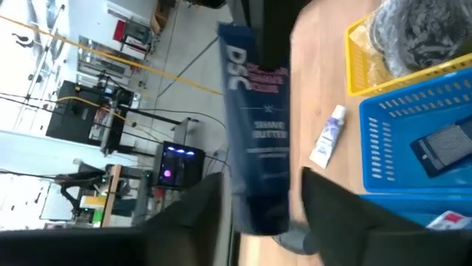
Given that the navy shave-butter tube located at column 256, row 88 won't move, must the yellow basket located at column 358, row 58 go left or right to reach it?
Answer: left
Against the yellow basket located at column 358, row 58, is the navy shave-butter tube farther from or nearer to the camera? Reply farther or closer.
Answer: closer
